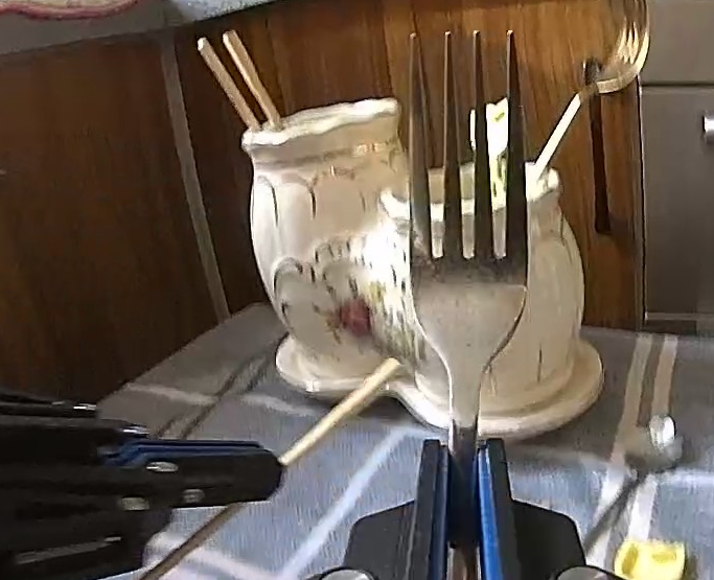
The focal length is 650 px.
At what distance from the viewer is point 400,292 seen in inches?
10.85

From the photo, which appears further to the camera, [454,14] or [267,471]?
[454,14]

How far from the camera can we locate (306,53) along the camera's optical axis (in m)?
0.60

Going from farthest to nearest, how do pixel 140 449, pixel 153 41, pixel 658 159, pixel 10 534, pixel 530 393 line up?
pixel 153 41
pixel 658 159
pixel 530 393
pixel 140 449
pixel 10 534

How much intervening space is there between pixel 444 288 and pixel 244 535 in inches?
7.40

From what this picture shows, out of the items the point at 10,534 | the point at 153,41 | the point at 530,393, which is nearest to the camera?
the point at 10,534

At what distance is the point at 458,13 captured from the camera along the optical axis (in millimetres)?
522

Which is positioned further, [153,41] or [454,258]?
[153,41]

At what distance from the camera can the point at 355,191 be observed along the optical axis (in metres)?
0.30

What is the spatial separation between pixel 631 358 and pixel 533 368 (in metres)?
0.10

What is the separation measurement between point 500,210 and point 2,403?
0.617 feet

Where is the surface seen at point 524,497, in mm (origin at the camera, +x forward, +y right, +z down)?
(256, 69, 88)

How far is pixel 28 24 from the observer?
465mm

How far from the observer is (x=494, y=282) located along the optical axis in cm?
12.7

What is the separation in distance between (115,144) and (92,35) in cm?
11.8

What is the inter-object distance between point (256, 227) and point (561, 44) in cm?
32.9

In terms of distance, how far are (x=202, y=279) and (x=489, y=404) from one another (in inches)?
20.54

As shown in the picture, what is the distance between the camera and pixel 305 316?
1.063 feet

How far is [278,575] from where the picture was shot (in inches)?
9.48

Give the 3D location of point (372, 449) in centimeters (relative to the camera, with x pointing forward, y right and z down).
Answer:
(31.3, 0.7, 7.9)

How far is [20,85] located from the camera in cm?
49.6

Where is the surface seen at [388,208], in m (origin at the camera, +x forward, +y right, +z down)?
(0.275, 0.013, -0.035)

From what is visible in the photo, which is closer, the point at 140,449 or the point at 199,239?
the point at 140,449
